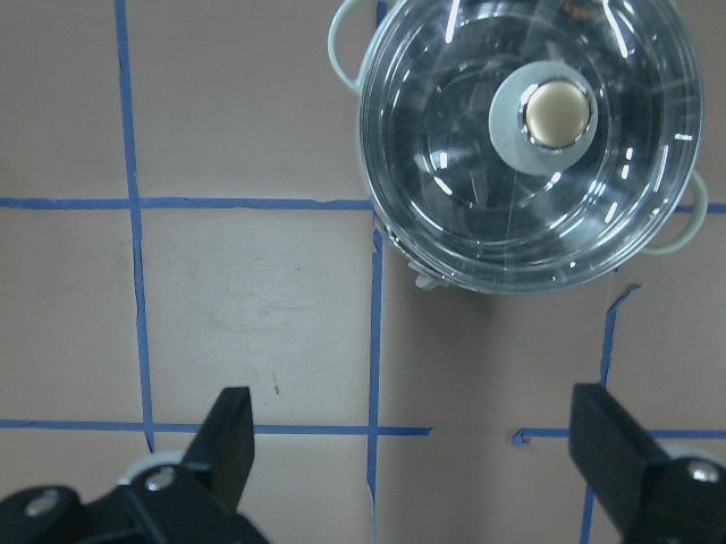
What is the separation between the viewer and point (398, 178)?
39.9 centimetres

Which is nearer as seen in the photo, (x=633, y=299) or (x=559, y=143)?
(x=559, y=143)

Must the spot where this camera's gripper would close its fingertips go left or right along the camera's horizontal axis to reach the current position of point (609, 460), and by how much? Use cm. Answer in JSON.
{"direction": "right", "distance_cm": 4.2}

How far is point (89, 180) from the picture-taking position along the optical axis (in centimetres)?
51.3

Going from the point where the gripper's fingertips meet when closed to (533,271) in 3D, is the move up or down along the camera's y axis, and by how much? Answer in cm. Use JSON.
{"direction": "up", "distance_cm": 3.8}

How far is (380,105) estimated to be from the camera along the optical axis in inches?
14.84

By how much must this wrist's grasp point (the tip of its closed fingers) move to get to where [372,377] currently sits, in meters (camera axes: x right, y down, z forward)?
(-0.011, 0.074, 0.393)

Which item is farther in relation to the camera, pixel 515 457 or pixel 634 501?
pixel 515 457

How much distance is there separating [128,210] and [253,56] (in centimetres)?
19.2

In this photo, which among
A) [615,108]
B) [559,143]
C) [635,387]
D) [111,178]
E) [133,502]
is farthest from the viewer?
[635,387]

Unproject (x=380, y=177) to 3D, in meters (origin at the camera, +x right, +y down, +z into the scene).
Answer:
(0.006, -0.067, 0.385)

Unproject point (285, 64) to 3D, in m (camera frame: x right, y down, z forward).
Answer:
(-0.081, -0.192, 0.493)

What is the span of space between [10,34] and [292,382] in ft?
1.39

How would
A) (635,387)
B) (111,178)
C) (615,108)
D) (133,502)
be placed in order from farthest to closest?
(635,387)
(111,178)
(615,108)
(133,502)

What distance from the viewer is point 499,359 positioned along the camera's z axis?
0.55m

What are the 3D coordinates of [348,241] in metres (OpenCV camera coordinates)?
(-0.023, -0.028, 0.524)

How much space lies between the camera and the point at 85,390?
1.825ft

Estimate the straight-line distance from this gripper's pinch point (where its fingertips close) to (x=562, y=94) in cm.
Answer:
23.1

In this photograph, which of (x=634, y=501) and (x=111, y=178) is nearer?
(x=634, y=501)

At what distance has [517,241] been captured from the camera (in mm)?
431

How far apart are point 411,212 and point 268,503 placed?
37.8 cm

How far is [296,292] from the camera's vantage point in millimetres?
535

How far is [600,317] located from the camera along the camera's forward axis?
538 mm

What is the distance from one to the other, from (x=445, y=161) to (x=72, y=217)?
1.201ft

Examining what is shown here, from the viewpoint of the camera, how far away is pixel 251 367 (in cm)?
55.1

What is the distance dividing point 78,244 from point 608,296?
531mm

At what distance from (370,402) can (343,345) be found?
0.228 feet
